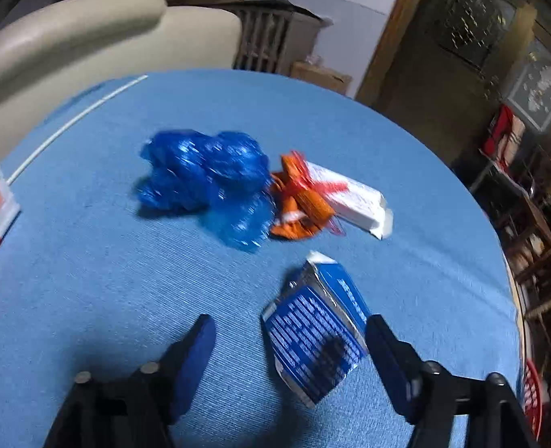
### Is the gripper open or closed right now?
The gripper is open, with its two fingers spread apart.

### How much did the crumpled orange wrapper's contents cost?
Can't tell from the photo.

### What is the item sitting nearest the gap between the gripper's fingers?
A small blue and white box.

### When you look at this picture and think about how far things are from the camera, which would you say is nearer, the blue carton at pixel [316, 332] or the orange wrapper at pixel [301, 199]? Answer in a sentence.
In the depth comparison of the blue carton at pixel [316, 332] and the orange wrapper at pixel [301, 199], the closer one is the blue carton.

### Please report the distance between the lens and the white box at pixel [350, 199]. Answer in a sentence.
Seen from the camera, the white box at pixel [350, 199] lies at a depth of 22.4 centimeters.

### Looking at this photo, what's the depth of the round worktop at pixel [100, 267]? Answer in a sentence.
The round worktop at pixel [100, 267] lies at roughly 14.8 centimeters from the camera.

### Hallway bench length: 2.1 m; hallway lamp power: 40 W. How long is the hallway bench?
The hallway bench is 2.1 m long.

